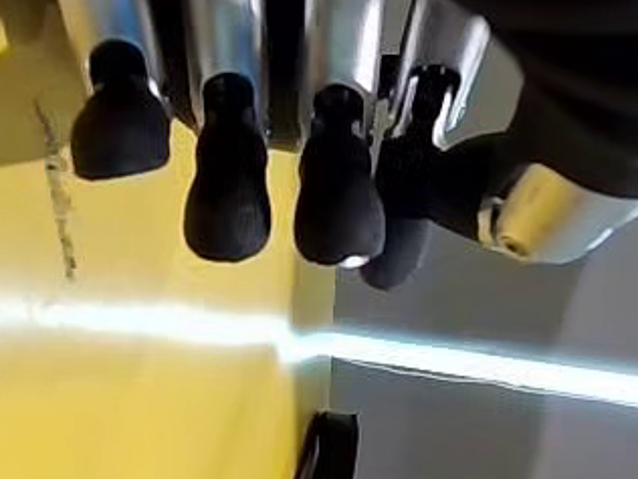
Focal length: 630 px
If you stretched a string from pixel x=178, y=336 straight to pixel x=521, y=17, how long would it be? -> 160 mm
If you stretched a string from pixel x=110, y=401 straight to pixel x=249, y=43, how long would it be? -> 110 mm
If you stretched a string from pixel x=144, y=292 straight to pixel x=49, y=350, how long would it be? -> 43 mm
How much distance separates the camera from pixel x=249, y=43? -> 111 mm
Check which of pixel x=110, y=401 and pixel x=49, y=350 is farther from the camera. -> pixel x=110, y=401
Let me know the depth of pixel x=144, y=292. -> 180 mm
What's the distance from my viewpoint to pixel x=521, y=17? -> 82 mm
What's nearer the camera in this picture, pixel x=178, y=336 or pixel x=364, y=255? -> pixel x=364, y=255
